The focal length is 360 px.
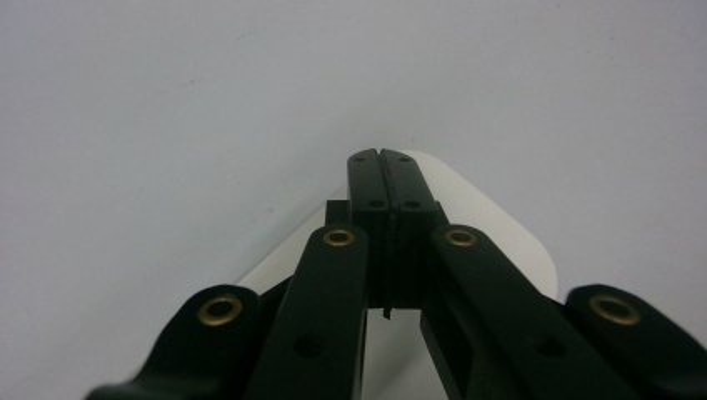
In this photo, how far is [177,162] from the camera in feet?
0.513

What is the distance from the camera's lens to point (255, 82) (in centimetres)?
17.3

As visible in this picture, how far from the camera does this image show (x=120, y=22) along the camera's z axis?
0.191m

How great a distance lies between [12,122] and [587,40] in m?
0.278

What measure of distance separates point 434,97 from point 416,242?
10.4 centimetres

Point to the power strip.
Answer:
(501,242)

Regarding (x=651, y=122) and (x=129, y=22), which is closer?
(x=651, y=122)

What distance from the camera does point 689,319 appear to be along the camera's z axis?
128mm

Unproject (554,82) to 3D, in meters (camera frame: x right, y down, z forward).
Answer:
(0.095, -0.056, 0.170)

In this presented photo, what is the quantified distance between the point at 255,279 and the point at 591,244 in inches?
4.94

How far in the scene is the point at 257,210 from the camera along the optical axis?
14.6cm

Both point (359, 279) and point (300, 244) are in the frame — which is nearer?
point (359, 279)

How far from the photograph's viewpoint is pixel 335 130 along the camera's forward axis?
16.1 centimetres

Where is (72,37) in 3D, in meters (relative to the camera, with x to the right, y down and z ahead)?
(-0.146, -0.085, 0.186)

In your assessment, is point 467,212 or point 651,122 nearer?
point 467,212

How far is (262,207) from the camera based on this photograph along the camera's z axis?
147 millimetres

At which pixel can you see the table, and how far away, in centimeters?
(167, 107), 16.8 centimeters

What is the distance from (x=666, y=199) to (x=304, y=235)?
14.8cm

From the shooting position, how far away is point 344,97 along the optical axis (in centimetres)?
16.9
